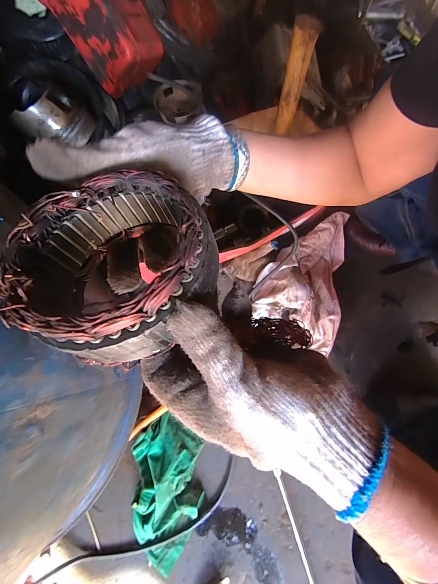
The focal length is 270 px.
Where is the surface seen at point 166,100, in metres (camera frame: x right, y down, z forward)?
(-0.111, -0.435, 0.566)

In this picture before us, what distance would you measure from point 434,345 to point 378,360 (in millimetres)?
115

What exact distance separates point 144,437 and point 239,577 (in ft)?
0.897

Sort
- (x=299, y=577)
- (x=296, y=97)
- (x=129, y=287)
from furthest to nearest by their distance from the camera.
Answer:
(x=299, y=577) → (x=296, y=97) → (x=129, y=287)

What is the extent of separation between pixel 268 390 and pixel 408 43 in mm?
930

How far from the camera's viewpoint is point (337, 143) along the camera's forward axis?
0.260 metres

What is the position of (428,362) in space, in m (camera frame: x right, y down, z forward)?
(0.430, 0.133, 0.545)

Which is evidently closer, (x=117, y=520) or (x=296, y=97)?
(x=296, y=97)

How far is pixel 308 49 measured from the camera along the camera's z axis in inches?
12.53

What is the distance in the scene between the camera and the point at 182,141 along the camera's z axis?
198 mm

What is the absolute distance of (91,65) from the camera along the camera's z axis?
1.728 feet

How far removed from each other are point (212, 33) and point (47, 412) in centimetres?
79.2

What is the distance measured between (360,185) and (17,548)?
0.507 metres

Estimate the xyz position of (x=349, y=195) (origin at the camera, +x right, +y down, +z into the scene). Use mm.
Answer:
(160, -120, 305)

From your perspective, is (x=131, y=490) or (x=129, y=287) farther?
(x=131, y=490)

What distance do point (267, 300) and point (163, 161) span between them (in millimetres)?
409

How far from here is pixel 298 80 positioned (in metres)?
0.357

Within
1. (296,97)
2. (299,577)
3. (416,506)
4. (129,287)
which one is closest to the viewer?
(416,506)

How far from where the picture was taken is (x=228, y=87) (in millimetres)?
552

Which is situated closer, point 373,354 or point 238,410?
point 238,410

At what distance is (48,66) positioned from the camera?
1.768 feet

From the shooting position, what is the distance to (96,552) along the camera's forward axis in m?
0.555

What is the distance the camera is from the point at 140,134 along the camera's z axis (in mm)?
189
